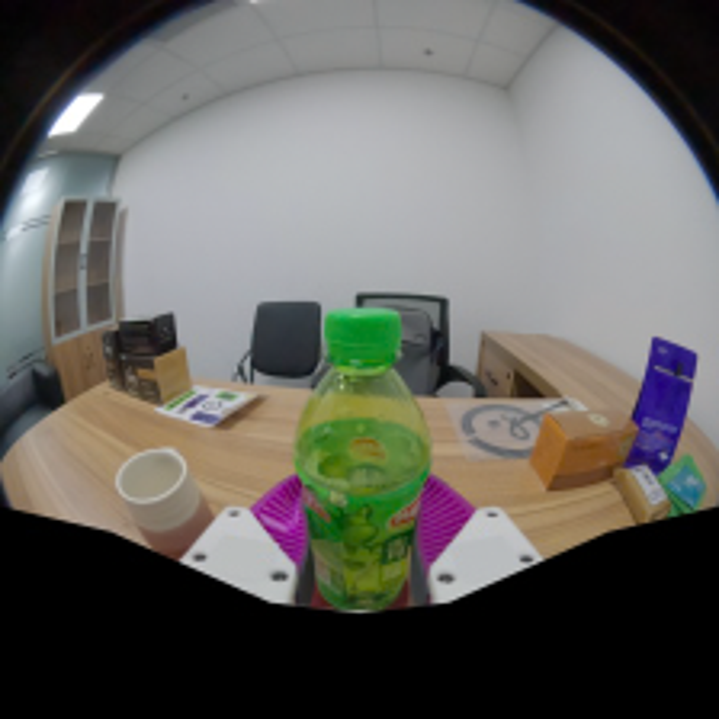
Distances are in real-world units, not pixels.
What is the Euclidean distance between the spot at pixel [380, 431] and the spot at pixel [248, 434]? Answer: Straight line: 341 mm.
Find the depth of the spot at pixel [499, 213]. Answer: It's roughly 1298 mm from the lens.
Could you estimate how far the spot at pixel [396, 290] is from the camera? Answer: The depth is 1500 mm.
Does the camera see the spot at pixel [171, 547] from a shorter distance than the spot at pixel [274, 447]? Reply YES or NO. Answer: YES
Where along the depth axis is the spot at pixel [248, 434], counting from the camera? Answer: Looks like 373 mm.
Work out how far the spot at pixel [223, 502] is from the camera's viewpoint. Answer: Maybe 239 mm.
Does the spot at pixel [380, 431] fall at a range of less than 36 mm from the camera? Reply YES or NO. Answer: NO
